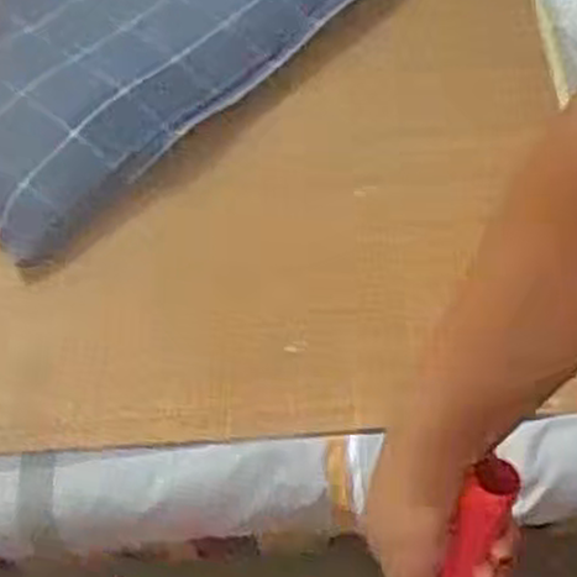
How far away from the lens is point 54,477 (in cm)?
86.3

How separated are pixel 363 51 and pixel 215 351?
1.309ft

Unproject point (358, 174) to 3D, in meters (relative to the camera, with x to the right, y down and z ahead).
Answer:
(0.080, -0.130, 1.079)

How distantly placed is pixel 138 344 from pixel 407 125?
1.276 ft

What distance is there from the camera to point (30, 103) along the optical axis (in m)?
0.994

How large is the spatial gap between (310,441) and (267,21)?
504 millimetres

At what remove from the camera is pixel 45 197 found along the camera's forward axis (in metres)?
0.968

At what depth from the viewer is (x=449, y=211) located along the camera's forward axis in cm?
104.9

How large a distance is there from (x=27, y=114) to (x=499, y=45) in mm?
565

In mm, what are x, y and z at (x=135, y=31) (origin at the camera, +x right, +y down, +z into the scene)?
(-175, -294, 1067)

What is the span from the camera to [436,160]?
107.5 cm

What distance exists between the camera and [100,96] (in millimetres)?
1025

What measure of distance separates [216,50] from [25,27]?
22.0 cm

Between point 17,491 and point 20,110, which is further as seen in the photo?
point 20,110

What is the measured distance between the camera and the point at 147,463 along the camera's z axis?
87.2cm

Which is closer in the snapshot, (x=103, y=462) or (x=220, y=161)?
(x=103, y=462)

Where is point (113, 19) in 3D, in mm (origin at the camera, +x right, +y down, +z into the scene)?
(-202, -310, 1071)

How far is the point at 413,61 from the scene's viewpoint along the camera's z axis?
1.129m

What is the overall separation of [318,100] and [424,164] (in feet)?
0.462

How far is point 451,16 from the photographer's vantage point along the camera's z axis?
1156 millimetres
